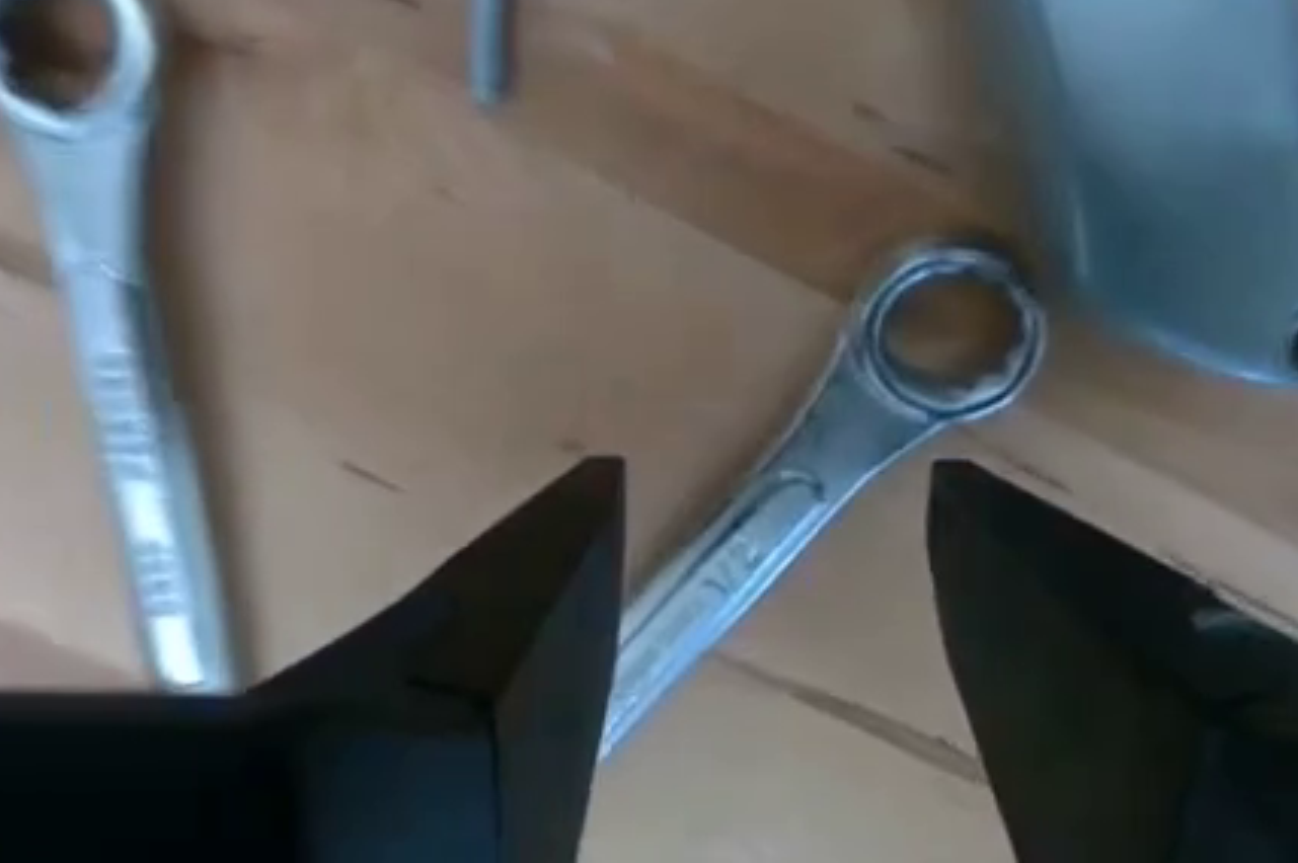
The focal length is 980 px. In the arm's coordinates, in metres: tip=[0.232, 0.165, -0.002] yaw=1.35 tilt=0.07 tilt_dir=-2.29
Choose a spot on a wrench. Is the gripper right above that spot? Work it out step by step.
Wrench: pixel (761, 515)
Spot straight below the gripper: (785, 458)
Gap right in the image ≈ -0.003 m
Gap up in the image ≈ -0.007 m
Image right, in the arm's axes = (cos(yaw), sin(yaw)) = (cos(1.35), sin(1.35)) = (0.219, 0.976)
Image up, in the arm's axes = (-sin(yaw), cos(yaw)) = (-0.976, 0.219)
Move = gap right · image right + gap up · image up = -0.003 · (0.219, 0.976) + (-0.007) · (-0.976, 0.219) = (0.006, -0.004) m
Goal = tip + move = (0.232, 0.165) + (0.006, -0.004) = (0.238, 0.161) m
Distance to move = √(0.006² + (-0.004)²) = 0.007 m
Lined up (within 0.02 m)? 0.007 < 0.02, so yes
